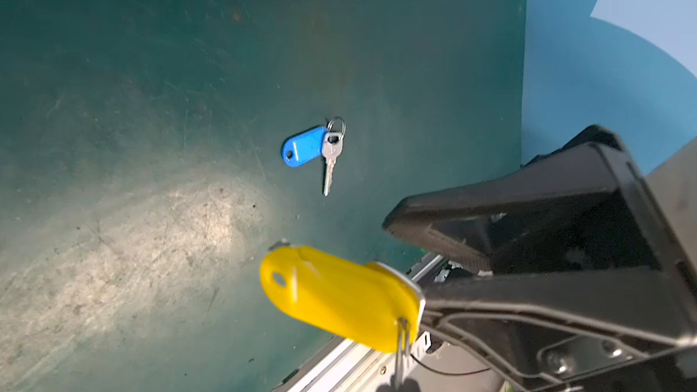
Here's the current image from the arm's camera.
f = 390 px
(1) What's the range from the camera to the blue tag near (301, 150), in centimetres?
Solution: ~31.2 cm
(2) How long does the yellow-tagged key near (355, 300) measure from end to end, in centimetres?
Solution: ~4.7 cm
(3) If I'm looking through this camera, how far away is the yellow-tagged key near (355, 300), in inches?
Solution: ~4.3 in
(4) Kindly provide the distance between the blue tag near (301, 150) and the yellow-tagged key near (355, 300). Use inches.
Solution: ~8.6 in
